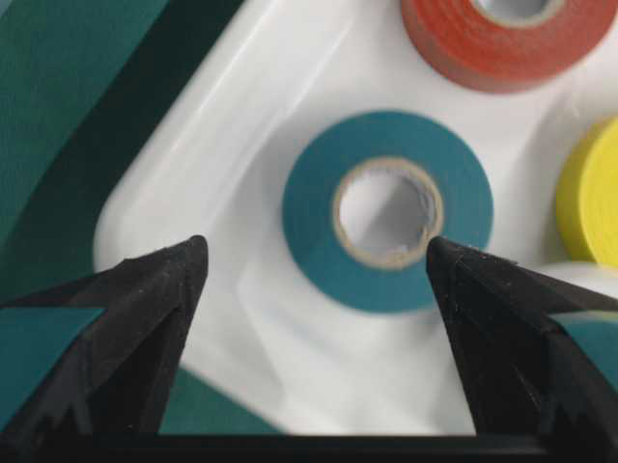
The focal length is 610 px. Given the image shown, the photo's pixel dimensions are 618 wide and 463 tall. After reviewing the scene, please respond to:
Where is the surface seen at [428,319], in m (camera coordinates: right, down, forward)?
(0.046, 0.033, 0.219)

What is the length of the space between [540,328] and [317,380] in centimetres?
12.5

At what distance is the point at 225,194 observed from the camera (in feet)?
0.719

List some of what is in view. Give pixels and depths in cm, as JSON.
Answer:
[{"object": "teal tape", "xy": [386, 211], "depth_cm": 22.0}]

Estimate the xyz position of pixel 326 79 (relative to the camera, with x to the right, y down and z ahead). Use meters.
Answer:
(0.010, -0.054, 0.222)

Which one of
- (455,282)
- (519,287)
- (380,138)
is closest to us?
(519,287)

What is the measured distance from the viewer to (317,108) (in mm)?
222

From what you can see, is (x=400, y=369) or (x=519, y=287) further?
(x=400, y=369)

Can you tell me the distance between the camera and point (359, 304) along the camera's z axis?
19.9 cm

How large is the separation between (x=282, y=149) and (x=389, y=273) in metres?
0.059

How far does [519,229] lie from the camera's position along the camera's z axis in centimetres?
22.2

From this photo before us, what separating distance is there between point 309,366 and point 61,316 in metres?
0.131

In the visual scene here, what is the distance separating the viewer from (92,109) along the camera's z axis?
221 mm

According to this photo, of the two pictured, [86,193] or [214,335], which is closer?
[214,335]

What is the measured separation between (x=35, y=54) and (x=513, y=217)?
182 mm

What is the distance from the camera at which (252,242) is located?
21.9cm

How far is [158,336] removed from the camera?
12.7cm

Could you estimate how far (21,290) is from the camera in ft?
0.713
